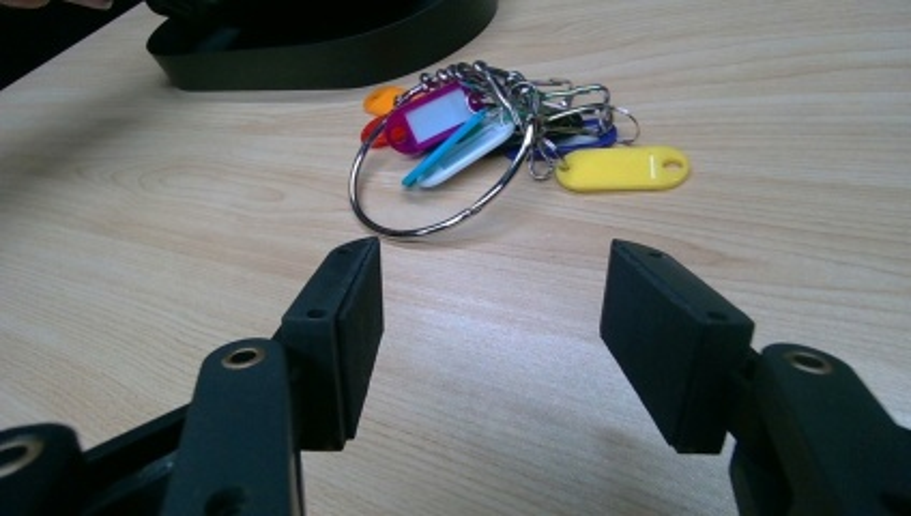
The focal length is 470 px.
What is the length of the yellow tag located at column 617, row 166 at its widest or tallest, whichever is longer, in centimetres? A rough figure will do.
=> It measures roughly 5 cm.
